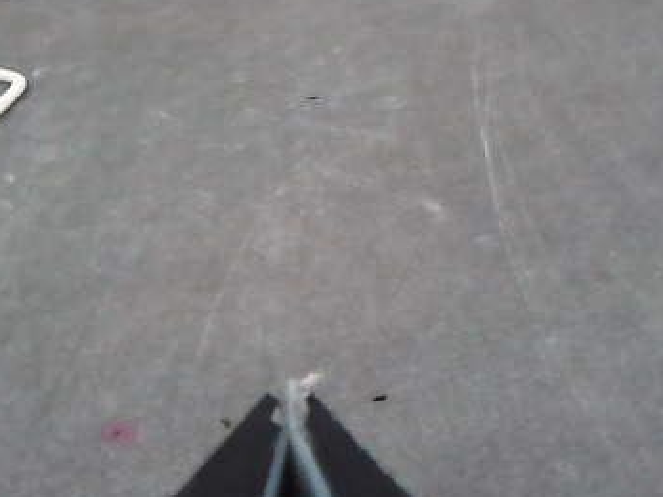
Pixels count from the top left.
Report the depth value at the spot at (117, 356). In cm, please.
It's roughly 32.0 centimetres from the lens.
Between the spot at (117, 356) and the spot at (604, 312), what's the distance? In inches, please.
Estimated: 7.1 inches.
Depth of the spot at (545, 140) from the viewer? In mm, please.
It's about 430 millimetres away.
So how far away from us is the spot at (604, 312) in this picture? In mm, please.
Maybe 321 millimetres.
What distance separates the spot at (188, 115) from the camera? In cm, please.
48.9 centimetres or so.
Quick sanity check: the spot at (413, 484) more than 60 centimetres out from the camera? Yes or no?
No
